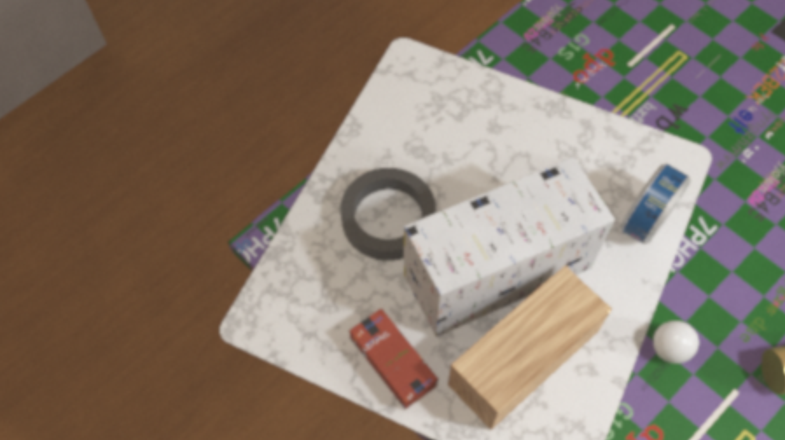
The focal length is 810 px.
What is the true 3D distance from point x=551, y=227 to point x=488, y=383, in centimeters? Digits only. 16
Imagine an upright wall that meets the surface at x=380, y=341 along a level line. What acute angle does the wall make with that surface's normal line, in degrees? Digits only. 0
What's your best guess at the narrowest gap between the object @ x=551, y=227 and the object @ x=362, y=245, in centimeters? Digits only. 2
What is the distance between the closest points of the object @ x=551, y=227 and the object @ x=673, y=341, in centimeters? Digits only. 10
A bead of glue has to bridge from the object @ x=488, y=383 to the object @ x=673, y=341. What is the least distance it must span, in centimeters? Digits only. 5
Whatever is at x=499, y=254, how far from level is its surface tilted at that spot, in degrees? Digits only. 0
